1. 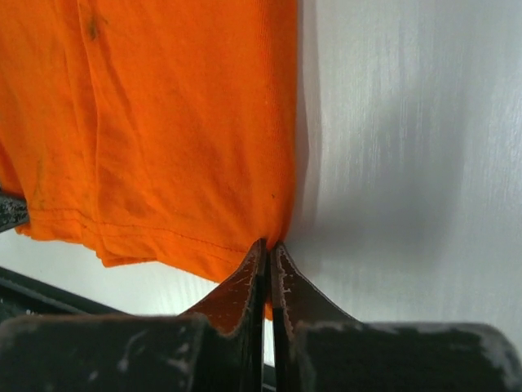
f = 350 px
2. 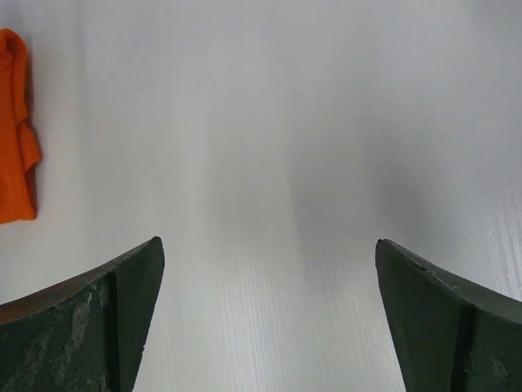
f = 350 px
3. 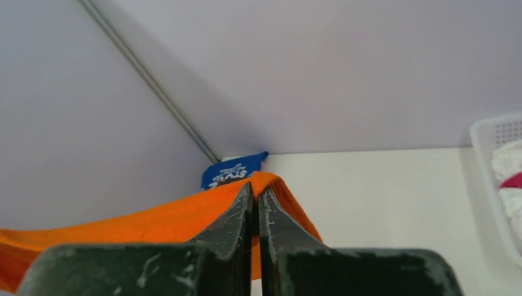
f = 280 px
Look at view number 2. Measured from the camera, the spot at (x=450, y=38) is 203 millimeters away.
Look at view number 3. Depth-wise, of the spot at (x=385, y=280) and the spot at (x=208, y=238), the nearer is the spot at (x=385, y=280).
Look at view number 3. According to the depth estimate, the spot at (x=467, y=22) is 513 millimeters from the camera.
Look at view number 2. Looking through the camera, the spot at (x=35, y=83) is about 397 millimeters away.
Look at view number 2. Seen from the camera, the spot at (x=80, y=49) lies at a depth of 365 millimeters.
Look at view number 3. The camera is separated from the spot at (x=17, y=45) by 687 millimeters.
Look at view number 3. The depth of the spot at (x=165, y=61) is 903 millimeters.
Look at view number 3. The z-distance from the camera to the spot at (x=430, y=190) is 671 millimeters.
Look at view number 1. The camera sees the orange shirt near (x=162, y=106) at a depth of 149 millimeters.
